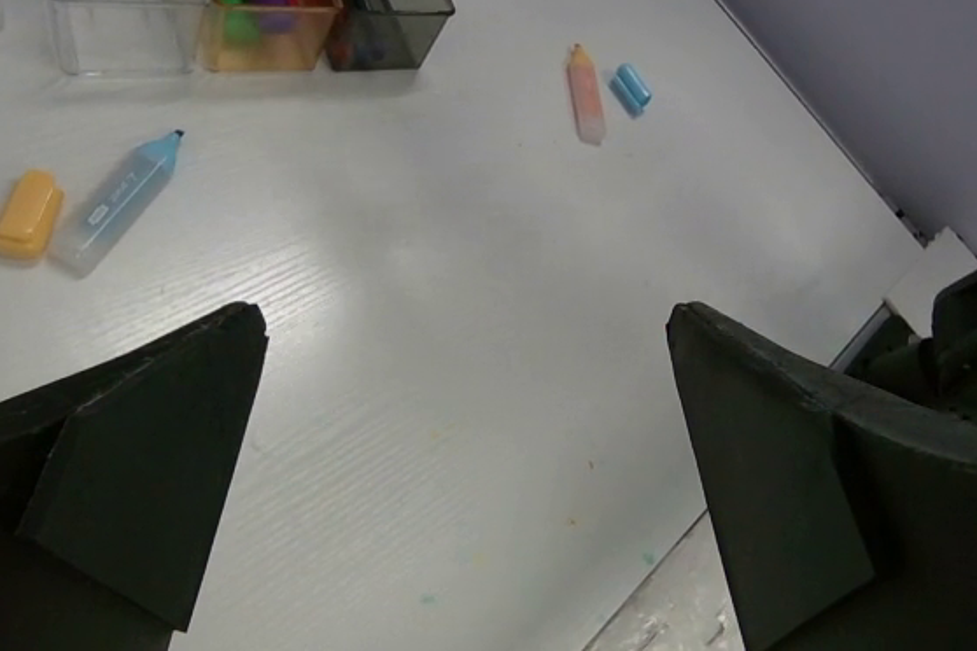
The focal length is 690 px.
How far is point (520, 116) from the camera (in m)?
0.554
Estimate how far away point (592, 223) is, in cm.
53.0
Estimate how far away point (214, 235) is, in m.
0.394
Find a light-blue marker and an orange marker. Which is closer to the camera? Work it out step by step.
Light-blue marker: pixel (107, 214), depth ≈ 36.3 cm
Orange marker: pixel (582, 72), depth ≈ 60.0 cm
Depths: 36.3 < 60.0
Closer to the camera: light-blue marker
